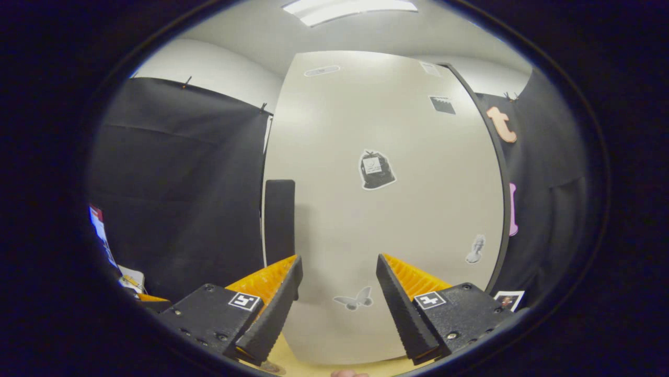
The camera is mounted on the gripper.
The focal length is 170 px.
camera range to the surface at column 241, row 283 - 3.3 inches.
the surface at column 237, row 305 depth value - 2.1 inches.
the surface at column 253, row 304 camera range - 2.3 inches.
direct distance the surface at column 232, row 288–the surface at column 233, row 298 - 0.8 inches.
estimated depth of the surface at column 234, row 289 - 3.0 inches.
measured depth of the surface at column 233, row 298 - 2.4 inches.
